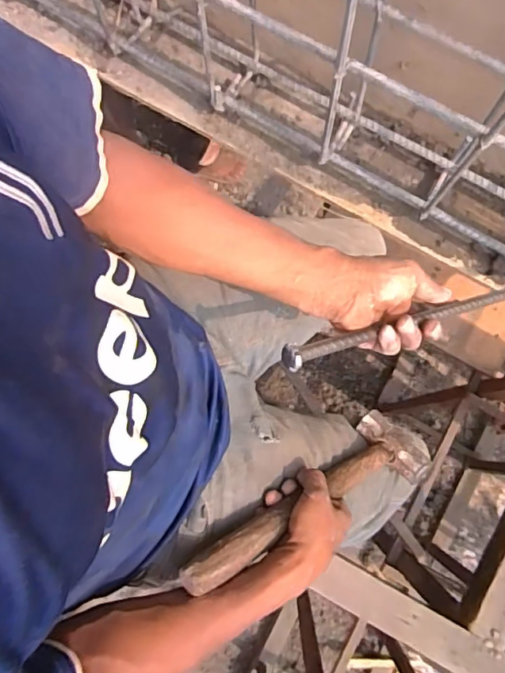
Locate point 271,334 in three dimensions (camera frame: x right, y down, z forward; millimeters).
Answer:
(25, -2, 624)

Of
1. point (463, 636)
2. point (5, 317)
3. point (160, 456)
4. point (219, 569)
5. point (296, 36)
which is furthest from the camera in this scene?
point (463, 636)

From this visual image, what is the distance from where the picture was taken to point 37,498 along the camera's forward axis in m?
0.24

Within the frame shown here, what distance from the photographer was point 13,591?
0.24 m

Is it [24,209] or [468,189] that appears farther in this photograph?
[468,189]

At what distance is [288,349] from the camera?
16.75 inches

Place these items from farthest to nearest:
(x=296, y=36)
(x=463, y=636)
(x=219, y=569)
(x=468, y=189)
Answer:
(x=468, y=189), (x=463, y=636), (x=296, y=36), (x=219, y=569)

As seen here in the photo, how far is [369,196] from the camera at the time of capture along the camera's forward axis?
0.70m

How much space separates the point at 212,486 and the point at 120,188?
28.5 centimetres

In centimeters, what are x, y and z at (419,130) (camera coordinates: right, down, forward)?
(23.3, -28.5, 71.0)

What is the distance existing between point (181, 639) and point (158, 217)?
33.5 centimetres

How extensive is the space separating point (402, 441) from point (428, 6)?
0.49 m

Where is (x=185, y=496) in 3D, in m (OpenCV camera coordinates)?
(-0.059, 0.146, 0.488)

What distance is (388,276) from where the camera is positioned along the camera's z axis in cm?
44.9

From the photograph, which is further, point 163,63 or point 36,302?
point 163,63

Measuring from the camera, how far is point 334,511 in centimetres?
51.4

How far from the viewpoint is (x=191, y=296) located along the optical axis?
1.908ft

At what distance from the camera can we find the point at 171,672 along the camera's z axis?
1.322 ft

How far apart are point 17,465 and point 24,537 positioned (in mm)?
31

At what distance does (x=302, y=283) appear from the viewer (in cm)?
45.4

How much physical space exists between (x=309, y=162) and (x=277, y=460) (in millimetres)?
406

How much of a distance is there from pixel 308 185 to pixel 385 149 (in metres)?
0.12

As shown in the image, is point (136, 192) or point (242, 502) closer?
point (136, 192)
